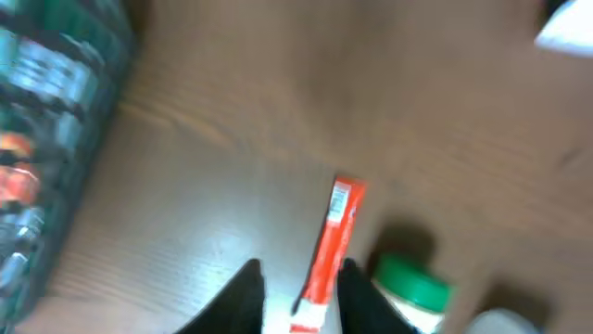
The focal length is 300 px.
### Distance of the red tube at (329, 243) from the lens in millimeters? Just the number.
296

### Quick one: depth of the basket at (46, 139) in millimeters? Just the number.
232

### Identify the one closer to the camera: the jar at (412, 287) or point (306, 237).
jar at (412, 287)

